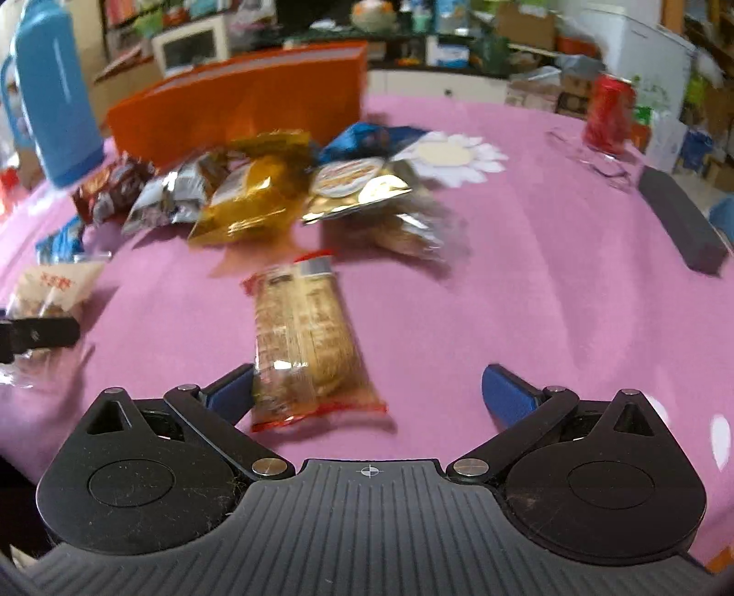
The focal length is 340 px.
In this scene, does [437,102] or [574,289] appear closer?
[574,289]

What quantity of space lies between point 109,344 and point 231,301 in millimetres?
93

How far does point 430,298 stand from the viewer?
0.192 metres

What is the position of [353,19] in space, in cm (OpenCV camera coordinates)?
(-9.0, -121.7, 122.1)

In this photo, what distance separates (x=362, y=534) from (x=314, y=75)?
0.999ft

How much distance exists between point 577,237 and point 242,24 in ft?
5.909

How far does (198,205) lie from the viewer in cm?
22.3

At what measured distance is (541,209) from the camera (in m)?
0.256

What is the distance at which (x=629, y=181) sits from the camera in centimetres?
31.3

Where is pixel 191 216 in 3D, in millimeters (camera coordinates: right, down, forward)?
(-135, -52, 226)

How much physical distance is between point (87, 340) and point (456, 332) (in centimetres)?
24.0

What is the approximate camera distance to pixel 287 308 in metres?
0.171

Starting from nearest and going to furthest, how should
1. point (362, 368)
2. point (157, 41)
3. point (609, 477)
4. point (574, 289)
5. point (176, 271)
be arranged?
point (609, 477) < point (362, 368) < point (574, 289) < point (176, 271) < point (157, 41)

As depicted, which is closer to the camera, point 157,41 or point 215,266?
point 215,266

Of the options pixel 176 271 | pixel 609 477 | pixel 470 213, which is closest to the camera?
pixel 609 477

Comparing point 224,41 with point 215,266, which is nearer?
point 215,266

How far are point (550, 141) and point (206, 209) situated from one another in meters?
0.402

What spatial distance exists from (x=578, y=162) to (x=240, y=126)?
14.54 inches

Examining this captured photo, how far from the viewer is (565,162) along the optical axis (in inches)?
12.97

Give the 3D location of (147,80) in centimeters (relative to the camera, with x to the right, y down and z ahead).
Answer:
(-107.4, -97.4, 114.5)

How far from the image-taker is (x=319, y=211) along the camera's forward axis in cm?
20.1

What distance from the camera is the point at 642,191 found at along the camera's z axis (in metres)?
0.289

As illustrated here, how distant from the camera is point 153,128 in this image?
27.2 cm
